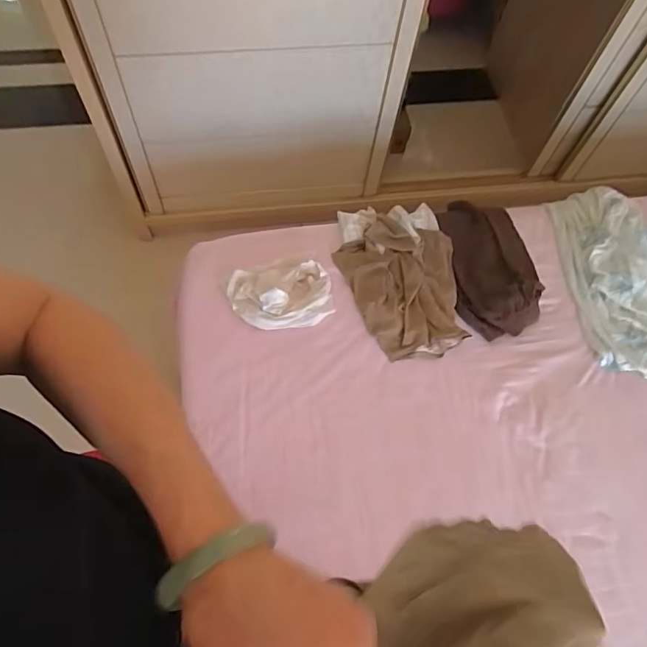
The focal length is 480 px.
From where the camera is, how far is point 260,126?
1.377 meters

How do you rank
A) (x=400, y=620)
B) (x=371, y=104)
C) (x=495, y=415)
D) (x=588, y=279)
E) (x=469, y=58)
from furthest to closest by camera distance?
(x=469, y=58), (x=371, y=104), (x=588, y=279), (x=495, y=415), (x=400, y=620)

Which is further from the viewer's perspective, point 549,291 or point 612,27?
point 612,27

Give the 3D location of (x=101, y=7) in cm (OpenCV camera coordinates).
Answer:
(-47.2, -66.3, 104.4)

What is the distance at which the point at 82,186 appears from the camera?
2.057 m

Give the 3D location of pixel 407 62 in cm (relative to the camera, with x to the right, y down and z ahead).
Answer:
(21.7, -68.1, 132.2)

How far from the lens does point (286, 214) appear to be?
167.9cm

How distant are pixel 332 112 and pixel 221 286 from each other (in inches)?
25.51

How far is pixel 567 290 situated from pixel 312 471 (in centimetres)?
72.7

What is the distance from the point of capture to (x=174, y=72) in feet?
3.935

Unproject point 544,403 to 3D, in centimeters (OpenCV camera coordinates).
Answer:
(45.6, 17.1, 99.9)

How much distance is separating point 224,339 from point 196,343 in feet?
0.193

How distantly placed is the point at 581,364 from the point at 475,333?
9.34 inches

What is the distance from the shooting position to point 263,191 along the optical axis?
157.6 cm

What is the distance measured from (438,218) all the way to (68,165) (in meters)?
1.599

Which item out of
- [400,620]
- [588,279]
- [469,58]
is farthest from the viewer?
[469,58]

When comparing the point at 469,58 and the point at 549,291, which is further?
the point at 469,58

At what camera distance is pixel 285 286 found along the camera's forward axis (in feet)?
3.492

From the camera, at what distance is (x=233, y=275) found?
105.8 centimetres

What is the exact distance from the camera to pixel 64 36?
112.2cm

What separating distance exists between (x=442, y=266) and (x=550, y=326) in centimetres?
27.6

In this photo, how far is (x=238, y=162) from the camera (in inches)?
57.46
